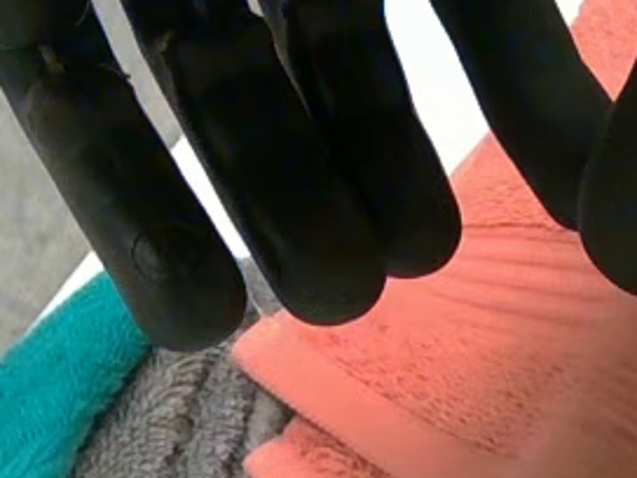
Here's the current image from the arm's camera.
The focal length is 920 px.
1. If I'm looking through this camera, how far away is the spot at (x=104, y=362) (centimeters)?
approximately 22.9 centimeters
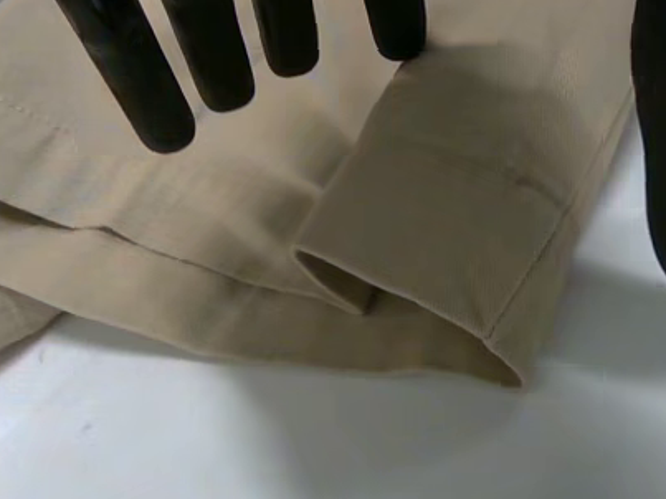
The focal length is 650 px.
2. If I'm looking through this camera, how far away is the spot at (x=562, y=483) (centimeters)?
approximately 12.6 centimeters
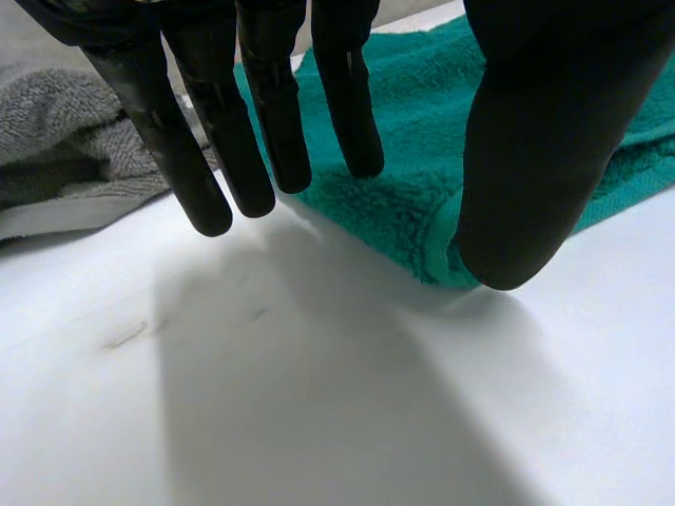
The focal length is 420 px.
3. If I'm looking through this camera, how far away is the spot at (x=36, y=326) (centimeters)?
approximately 16.9 centimeters
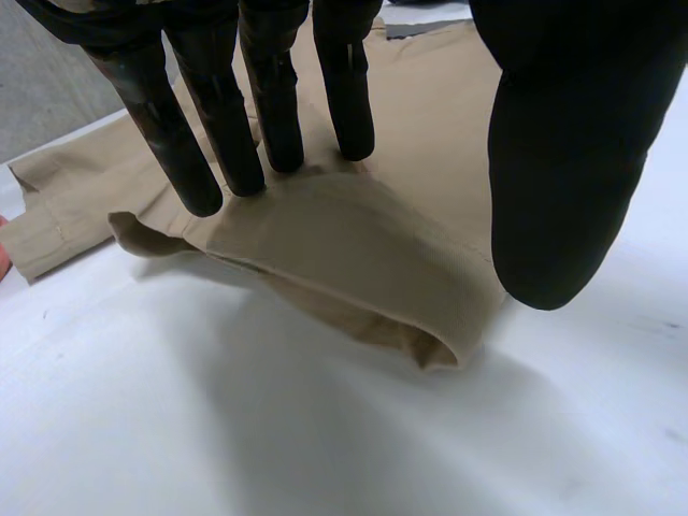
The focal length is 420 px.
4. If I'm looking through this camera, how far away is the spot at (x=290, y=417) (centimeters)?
approximately 16.4 centimeters
